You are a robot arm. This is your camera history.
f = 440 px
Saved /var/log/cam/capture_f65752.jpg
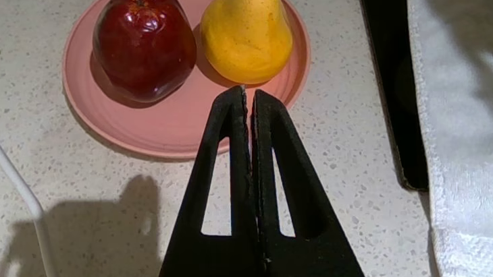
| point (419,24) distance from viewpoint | 39 cm |
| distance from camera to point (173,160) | 32 cm |
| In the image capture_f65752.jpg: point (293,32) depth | 37 cm |
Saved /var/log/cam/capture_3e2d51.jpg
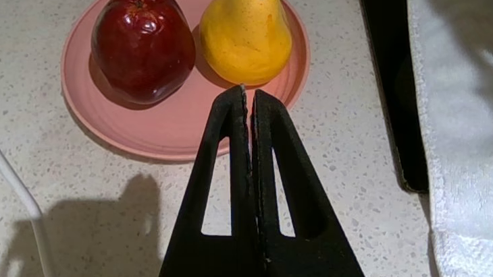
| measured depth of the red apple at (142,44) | 27 cm |
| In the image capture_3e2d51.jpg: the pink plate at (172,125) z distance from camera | 32 cm |
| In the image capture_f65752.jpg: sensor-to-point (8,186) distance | 30 cm |
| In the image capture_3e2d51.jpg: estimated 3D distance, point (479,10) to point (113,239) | 35 cm |
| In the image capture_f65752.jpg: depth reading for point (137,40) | 27 cm |
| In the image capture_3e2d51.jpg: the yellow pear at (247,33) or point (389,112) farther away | point (389,112) |
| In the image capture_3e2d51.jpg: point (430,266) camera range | 29 cm |
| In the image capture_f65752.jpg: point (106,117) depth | 32 cm |
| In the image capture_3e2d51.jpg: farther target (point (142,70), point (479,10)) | point (479,10) |
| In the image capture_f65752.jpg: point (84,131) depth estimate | 33 cm |
